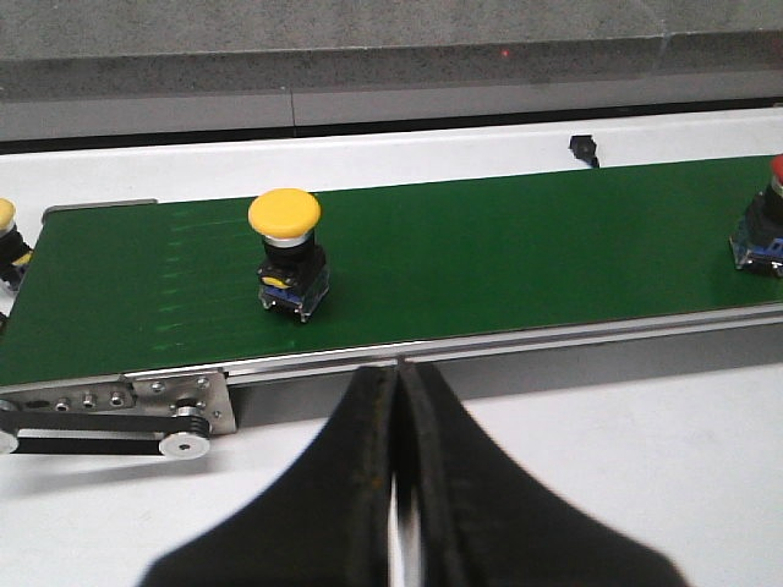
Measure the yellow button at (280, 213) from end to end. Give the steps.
Physical size ~ 3.8 cm
Endpoints: (248, 213), (319, 213)
Size in pixels = 319 - 248 = 71 px
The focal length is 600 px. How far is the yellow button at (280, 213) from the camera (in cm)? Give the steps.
Distance = focal length * physical size / size in pixels = 600 * 3.8 / 71 = 32.1 cm
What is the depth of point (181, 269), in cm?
39.2
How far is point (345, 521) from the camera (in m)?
0.065
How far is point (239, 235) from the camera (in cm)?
41.6
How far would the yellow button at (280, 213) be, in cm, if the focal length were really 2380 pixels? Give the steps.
Distance = focal length * physical size / size in pixels = 2380 * 3.8 / 71 = 127.4 cm
